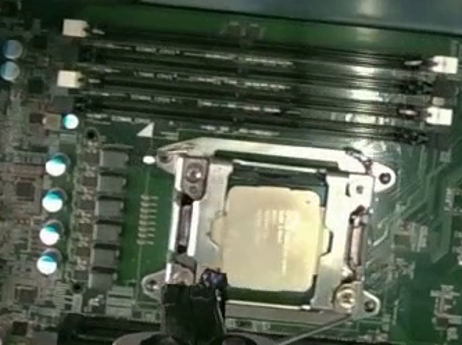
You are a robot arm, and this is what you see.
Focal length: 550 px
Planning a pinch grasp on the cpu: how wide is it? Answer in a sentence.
From the image, the width of the cpu is estimated at 4.5 centimeters.
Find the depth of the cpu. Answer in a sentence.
The distance from the camera to the cpu comes out to 22.9 centimeters.
